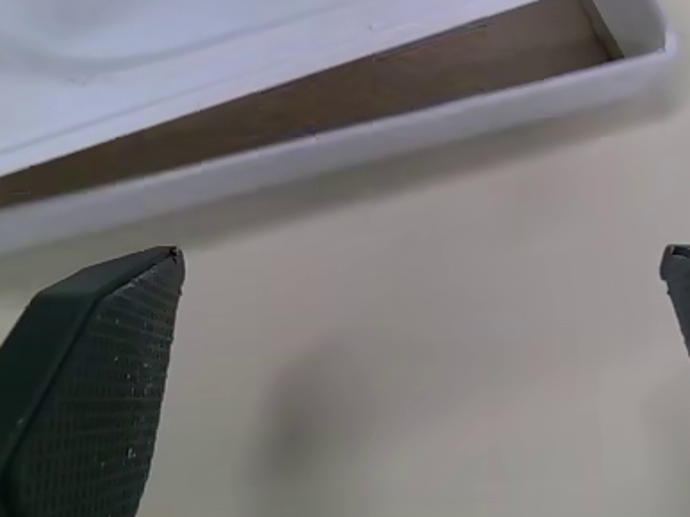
Report the point-to-point distance between pixel (x=52, y=407) and pixel (x=303, y=198). Give it in mm. A rough figure will do. 96
Now find how far pixel (x=510, y=482) is from pixel (x=143, y=316). Give it in mm. A rough figure will do. 84
Along the viewing direction, how far away is pixel (x=143, y=316)? Give it in mm. A rough figure will do. 87
What's the camera's distance to pixel (x=537, y=127)? Give it in mm. A rough figure will do. 170
depth of pixel (x=412, y=425) relative to pixel (x=45, y=387), how much more
Give it in mm. A rough figure will do. 78
Taking 60 mm as the threshold, is pixel (x=510, y=482) beyond it from the camera? Yes.
